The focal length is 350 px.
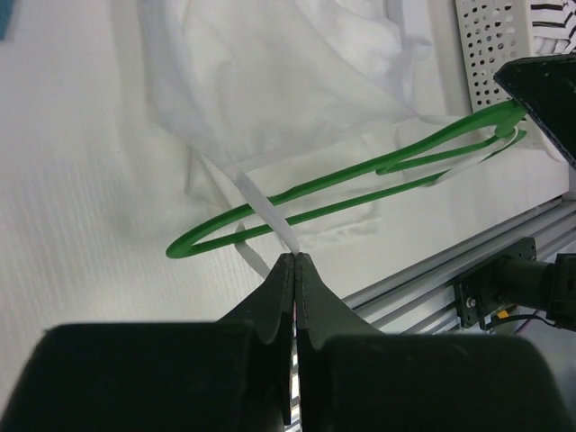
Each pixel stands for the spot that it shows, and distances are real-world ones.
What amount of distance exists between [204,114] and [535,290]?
0.43 m

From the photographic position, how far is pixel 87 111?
0.714 ft

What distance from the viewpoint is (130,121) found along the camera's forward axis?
231 millimetres

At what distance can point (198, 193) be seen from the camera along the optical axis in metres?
0.26

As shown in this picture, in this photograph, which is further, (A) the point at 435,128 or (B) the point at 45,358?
(A) the point at 435,128

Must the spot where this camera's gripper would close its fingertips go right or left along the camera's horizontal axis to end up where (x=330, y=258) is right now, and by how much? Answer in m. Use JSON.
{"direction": "right", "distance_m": 0.035}

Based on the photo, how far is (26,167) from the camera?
7.98 inches

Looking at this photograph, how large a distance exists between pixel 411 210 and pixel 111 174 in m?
0.30

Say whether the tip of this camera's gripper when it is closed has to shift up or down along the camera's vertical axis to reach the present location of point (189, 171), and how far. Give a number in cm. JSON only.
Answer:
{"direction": "up", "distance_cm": 5.2}

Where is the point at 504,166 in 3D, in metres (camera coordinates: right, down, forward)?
(0.299, -0.071, 0.492)

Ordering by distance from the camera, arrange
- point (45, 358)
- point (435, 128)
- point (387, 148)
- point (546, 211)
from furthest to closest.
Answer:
point (546, 211) > point (435, 128) > point (387, 148) > point (45, 358)

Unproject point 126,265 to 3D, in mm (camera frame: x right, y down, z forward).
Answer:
(-111, 32, 234)

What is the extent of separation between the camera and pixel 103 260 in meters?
0.23

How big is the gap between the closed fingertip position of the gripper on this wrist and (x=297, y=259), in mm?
16

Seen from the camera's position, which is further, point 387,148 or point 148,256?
point 387,148

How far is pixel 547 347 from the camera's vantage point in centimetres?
58.5

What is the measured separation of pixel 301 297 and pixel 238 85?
21.9 centimetres

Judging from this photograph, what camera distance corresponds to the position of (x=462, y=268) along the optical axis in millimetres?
445

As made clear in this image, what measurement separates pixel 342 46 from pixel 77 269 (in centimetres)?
28.3

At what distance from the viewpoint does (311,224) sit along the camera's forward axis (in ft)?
1.03

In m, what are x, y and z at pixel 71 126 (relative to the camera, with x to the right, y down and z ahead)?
(-0.136, -0.055, 0.213)

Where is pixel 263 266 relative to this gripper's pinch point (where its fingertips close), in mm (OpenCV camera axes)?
(-25, 22, 136)

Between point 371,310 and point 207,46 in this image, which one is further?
point 371,310

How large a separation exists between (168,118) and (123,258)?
0.330 ft

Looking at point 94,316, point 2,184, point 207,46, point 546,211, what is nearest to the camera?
point 2,184

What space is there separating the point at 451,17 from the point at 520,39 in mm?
93

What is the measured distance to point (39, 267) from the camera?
208 millimetres
